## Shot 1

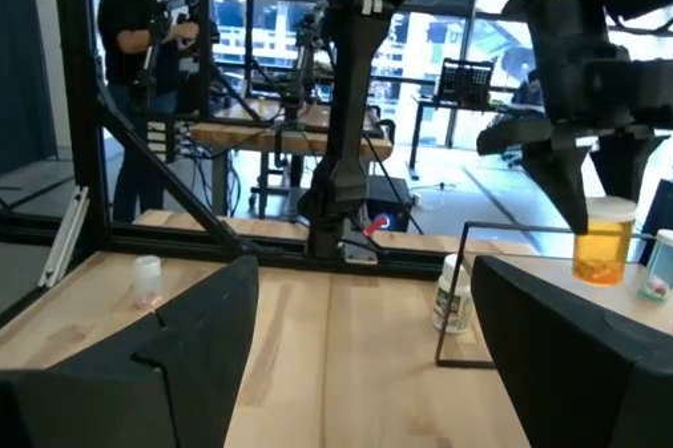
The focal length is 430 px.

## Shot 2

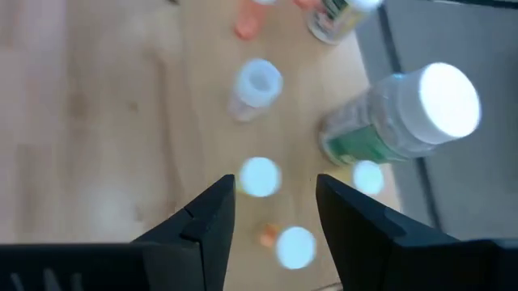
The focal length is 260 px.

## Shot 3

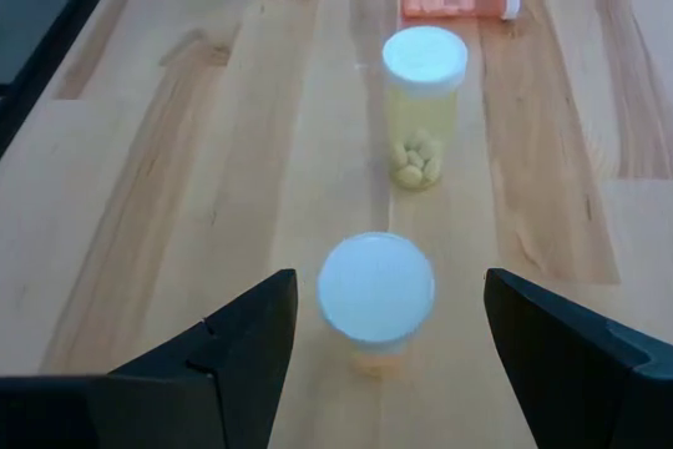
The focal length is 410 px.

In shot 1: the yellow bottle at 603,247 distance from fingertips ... 313 mm
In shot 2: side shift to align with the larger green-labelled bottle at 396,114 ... right by 78 mm
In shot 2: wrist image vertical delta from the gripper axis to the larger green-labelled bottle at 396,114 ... up by 14 mm
